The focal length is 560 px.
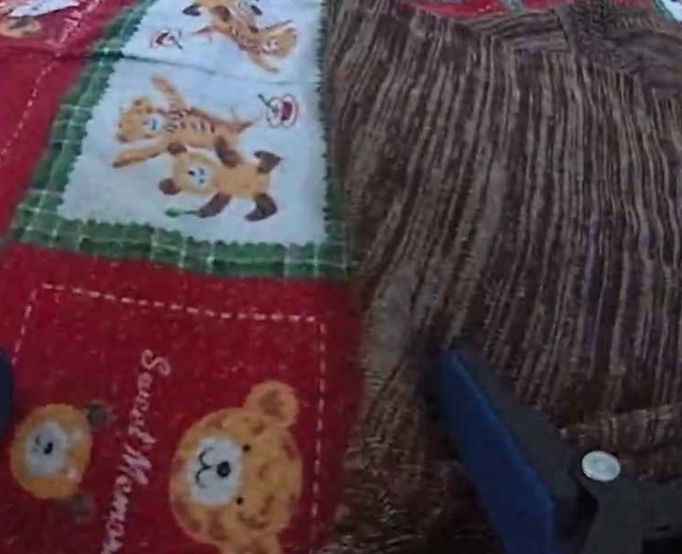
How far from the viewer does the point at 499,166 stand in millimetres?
144

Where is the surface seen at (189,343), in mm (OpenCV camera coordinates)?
(-32, 15, 116)

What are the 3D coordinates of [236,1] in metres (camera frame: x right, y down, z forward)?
(-0.039, -0.110, 0.200)

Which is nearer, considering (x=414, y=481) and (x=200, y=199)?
(x=414, y=481)

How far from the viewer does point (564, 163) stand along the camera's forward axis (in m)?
0.148

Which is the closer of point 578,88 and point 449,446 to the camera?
point 449,446

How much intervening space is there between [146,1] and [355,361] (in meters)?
0.167

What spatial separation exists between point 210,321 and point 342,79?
0.090 m

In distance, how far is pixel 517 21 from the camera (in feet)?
0.663

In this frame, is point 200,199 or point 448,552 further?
point 200,199

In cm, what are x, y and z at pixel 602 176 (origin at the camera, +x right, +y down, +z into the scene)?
(7.7, -2.6, 14.7)

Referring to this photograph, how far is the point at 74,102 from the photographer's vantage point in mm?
151

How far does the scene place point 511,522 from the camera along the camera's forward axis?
0.080 meters

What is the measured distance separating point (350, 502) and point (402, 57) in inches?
5.31

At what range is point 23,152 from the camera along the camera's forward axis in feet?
0.445

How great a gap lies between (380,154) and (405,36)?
0.199 feet

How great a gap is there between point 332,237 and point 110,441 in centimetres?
7.3

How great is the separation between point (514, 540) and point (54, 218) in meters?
0.124

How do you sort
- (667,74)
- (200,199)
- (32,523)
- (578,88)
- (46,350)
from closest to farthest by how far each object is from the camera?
1. (32,523)
2. (46,350)
3. (200,199)
4. (578,88)
5. (667,74)

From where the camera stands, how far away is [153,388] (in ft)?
0.354

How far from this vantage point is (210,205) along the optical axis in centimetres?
13.8

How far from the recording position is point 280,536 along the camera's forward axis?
9.7 cm

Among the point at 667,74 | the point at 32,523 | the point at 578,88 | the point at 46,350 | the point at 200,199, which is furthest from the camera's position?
the point at 667,74
